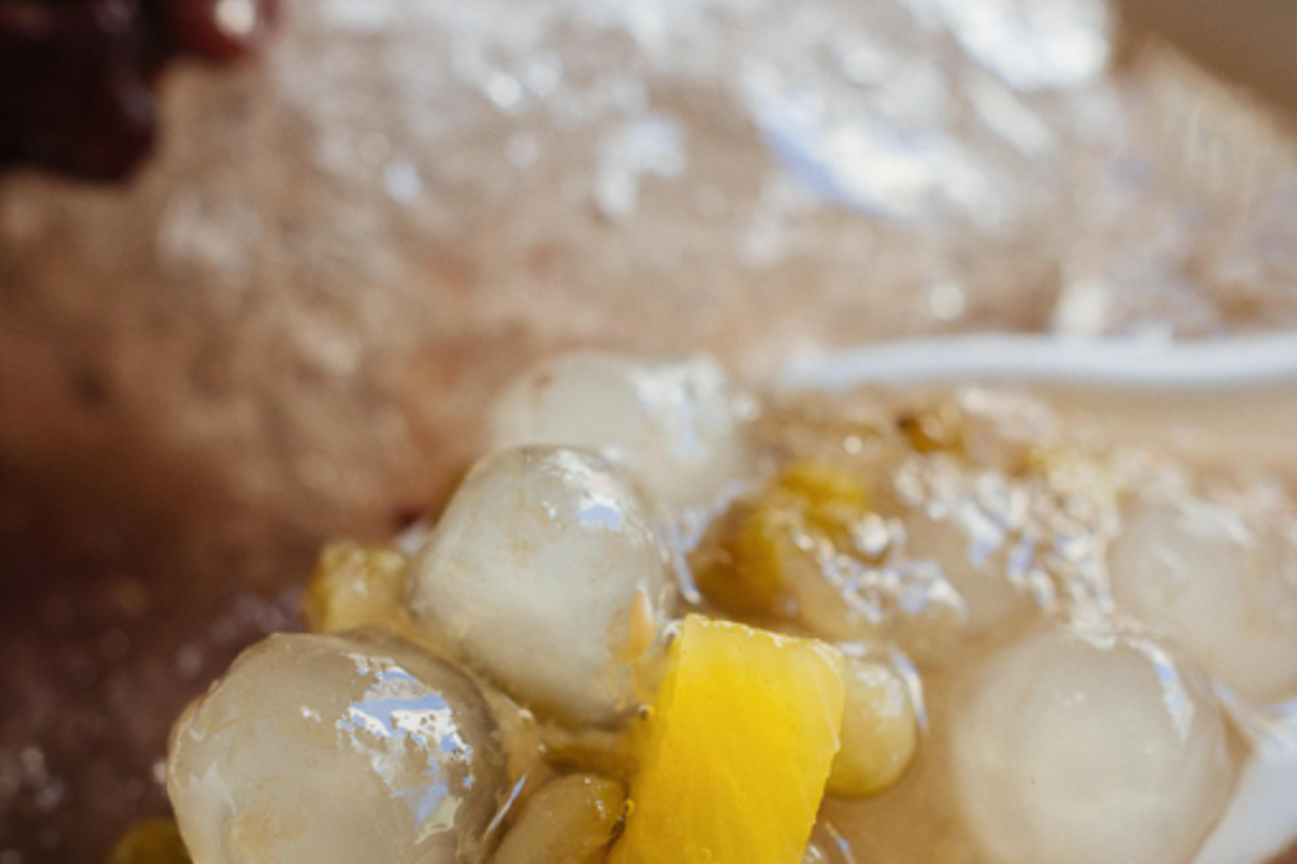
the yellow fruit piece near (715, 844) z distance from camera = 8 cm.
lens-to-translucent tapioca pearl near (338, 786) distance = 8 cm.
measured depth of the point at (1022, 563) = 10 cm.
